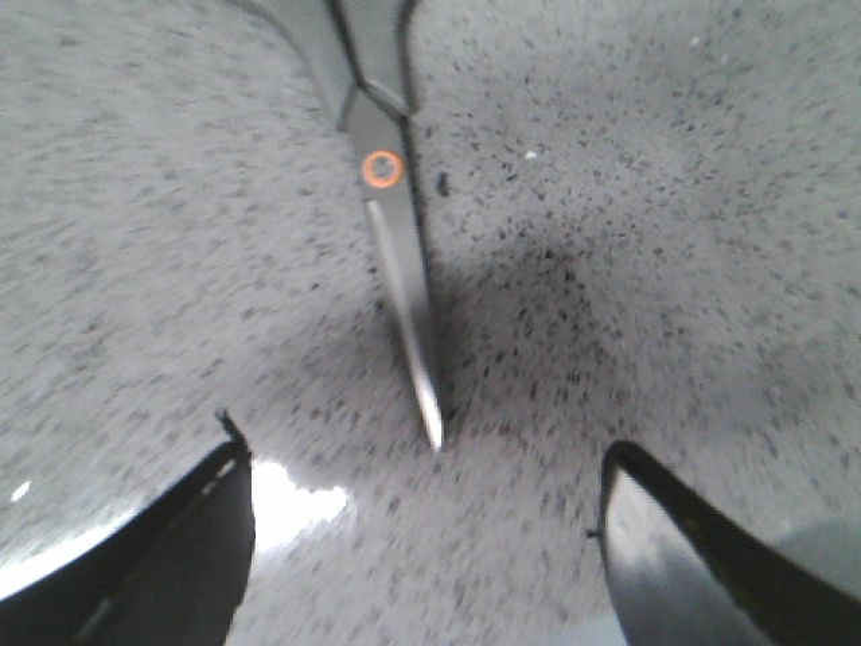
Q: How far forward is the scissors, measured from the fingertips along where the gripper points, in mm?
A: Counting only the direction the gripper points, the scissors are ahead of the jaw tips by 110 millimeters.
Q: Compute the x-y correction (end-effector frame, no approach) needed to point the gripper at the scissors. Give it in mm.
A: You point straight at the scissors after moving 25 millimeters to the left and 77 millimeters up.
